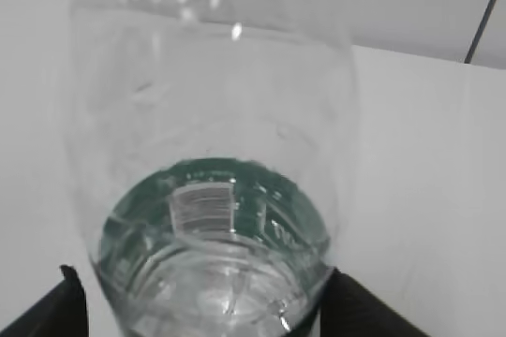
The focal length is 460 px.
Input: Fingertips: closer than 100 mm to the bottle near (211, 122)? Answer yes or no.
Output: No
